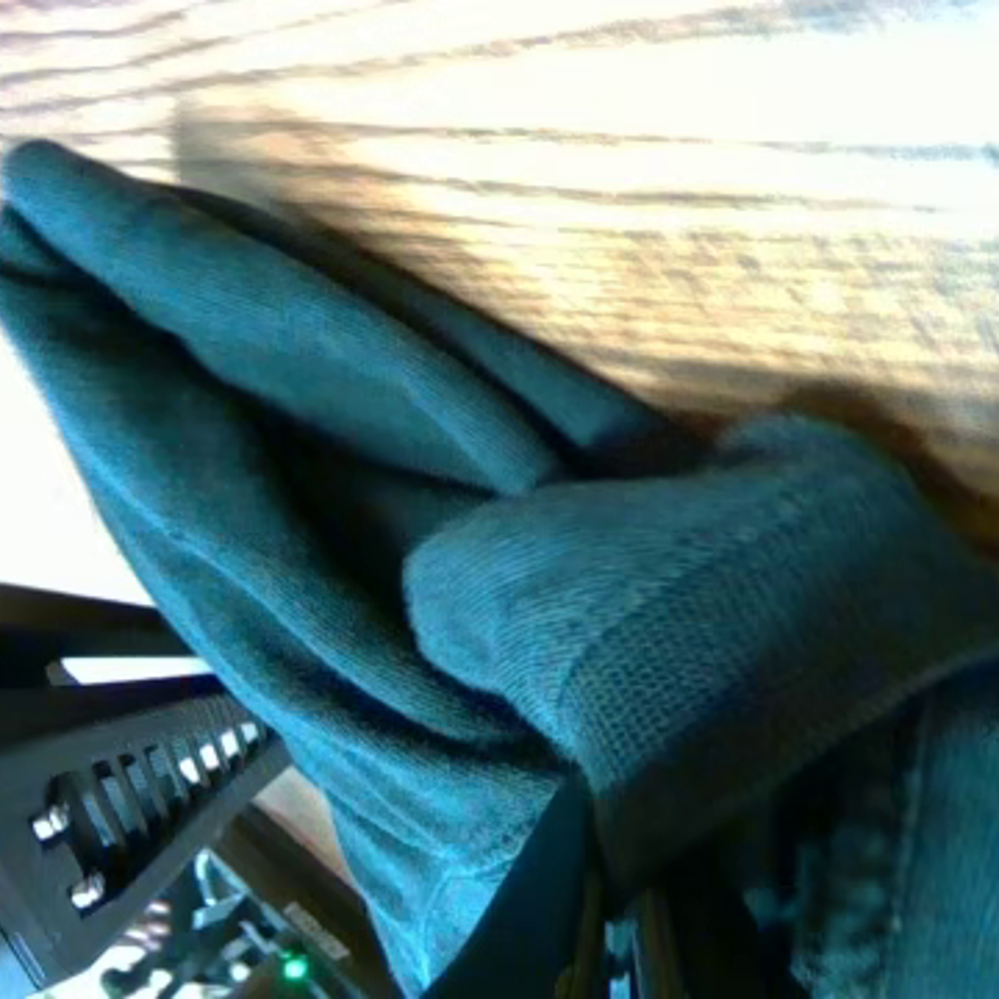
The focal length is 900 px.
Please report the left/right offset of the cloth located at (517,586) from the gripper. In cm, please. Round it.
Left by 1 cm
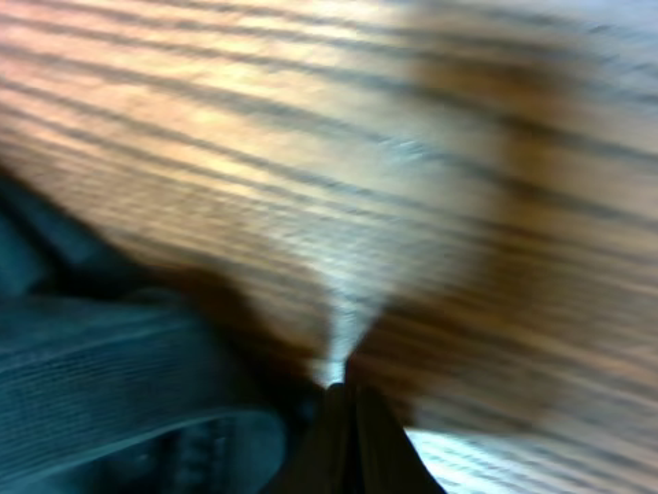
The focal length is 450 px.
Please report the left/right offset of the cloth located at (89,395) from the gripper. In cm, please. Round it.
Left by 5 cm
